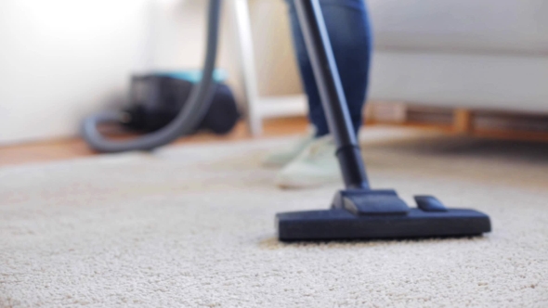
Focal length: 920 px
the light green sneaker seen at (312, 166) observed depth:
167.2 cm
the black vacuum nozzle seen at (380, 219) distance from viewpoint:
119.5 cm
